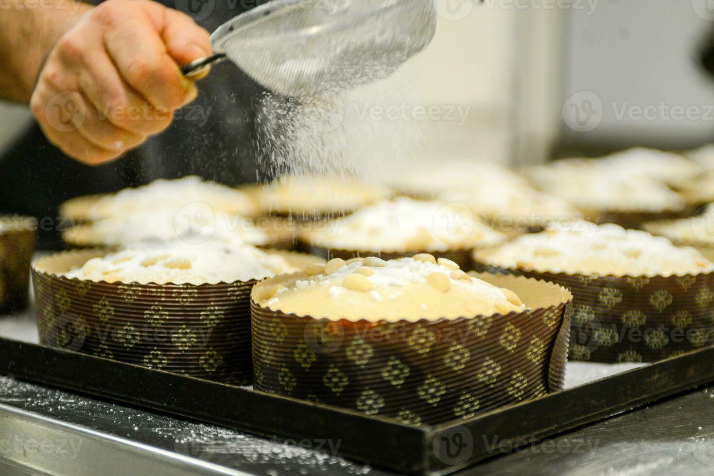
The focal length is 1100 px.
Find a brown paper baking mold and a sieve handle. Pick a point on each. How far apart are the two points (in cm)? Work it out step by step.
Brown paper baking mold: at (148, 320), depth: about 67.4 cm
Sieve handle: at (200, 65), depth: about 70.7 cm
Difference in the image plane: about 16.4 cm
Depth difference = 70.7 - 67.4 = 3.3 cm
Straight-line distance = sqrt(difference in the image plane^2 + depth difference^2) = sqrt(16.4^2 + 3.3^2) = 16.7 cm
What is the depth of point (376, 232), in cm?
83.4
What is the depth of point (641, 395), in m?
0.619
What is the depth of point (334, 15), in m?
0.637
